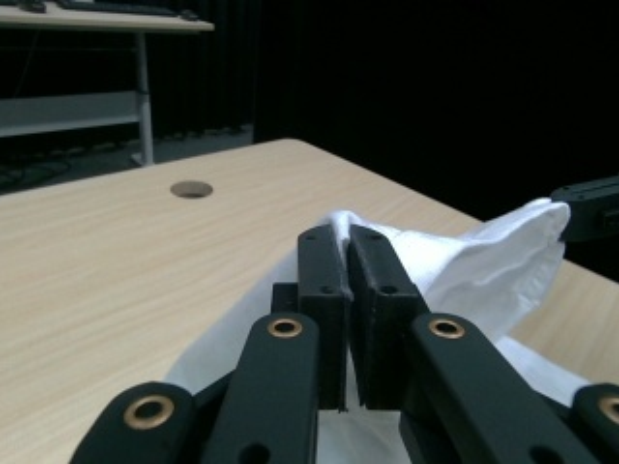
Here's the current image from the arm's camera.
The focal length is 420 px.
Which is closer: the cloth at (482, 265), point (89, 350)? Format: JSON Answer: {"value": "cloth at (482, 265)"}
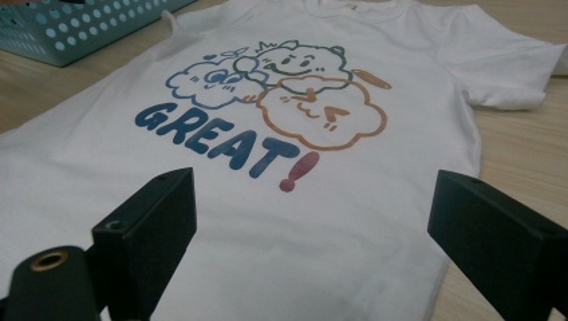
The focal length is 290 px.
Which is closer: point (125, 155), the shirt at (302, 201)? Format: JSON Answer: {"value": "shirt at (302, 201)"}
